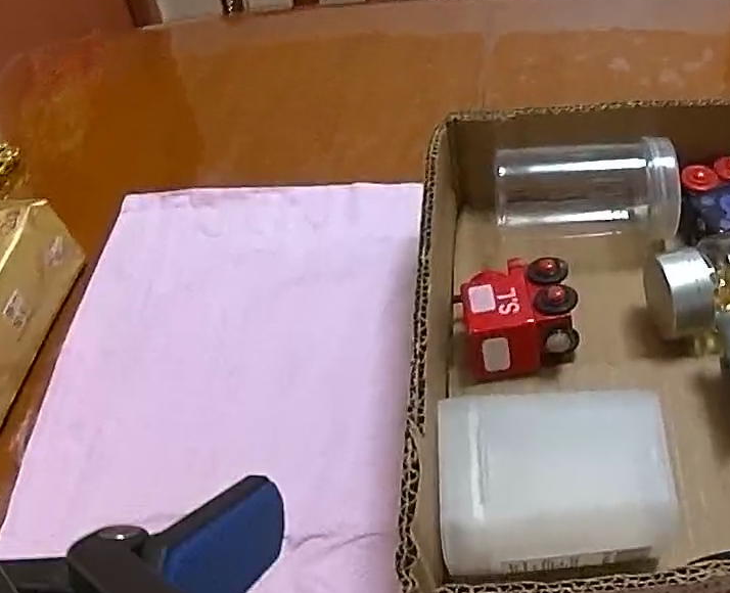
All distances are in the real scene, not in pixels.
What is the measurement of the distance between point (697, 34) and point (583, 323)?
318 mm

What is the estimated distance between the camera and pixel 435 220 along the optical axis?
33.9 centimetres

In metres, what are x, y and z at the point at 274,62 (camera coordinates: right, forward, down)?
(-0.077, 0.584, -0.183)

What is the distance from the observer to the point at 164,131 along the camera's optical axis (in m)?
0.55

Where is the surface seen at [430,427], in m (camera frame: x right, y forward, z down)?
(0.023, 0.269, 0.047)

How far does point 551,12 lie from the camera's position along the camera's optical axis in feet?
1.87

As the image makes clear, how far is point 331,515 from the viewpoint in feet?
1.05

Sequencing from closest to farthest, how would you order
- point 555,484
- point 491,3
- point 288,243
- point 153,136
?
1. point 555,484
2. point 288,243
3. point 153,136
4. point 491,3

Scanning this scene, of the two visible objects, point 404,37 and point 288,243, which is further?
point 404,37

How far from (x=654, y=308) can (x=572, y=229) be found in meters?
0.08

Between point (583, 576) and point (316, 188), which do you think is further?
point (316, 188)

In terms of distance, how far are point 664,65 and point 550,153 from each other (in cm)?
21.5

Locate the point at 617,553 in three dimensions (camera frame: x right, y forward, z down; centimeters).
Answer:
(8.6, 24.8, 9.2)

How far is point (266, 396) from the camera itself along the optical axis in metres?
0.37

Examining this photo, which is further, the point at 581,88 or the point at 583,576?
the point at 581,88

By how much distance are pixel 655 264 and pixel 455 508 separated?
0.14 metres

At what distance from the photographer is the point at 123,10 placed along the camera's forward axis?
2.15m

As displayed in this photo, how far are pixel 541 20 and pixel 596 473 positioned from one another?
0.42 m

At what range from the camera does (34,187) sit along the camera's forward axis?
1.772 ft

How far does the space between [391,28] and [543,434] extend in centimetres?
42.5

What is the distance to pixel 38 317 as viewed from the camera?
0.42 meters

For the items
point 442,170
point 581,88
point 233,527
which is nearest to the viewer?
point 233,527

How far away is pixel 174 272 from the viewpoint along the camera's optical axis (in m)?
0.44
